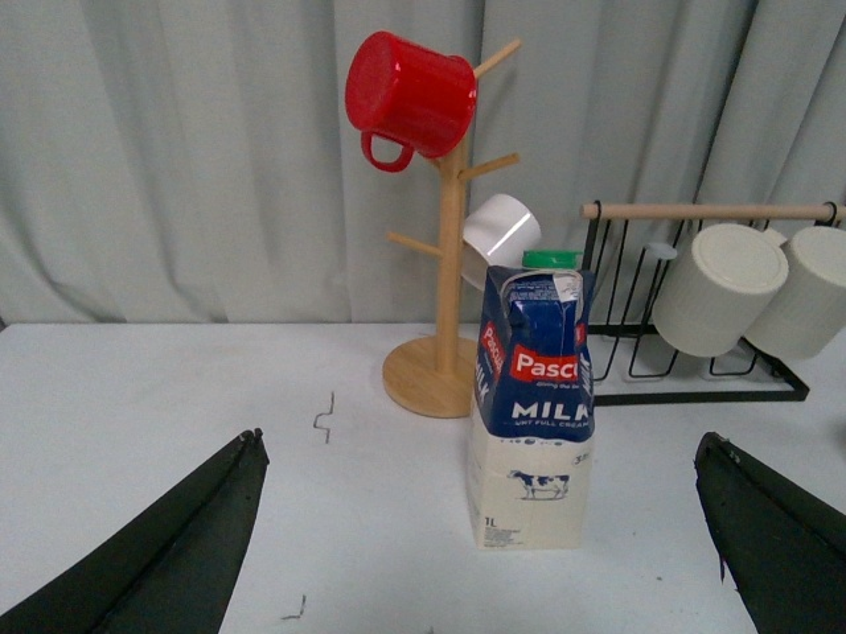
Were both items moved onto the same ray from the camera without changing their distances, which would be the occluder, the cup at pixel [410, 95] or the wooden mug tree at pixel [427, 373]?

the cup

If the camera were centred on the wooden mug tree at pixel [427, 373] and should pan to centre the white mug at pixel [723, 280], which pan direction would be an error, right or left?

left

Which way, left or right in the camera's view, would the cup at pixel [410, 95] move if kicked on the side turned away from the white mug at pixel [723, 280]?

right

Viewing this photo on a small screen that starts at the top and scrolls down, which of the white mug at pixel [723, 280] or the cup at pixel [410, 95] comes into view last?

the white mug

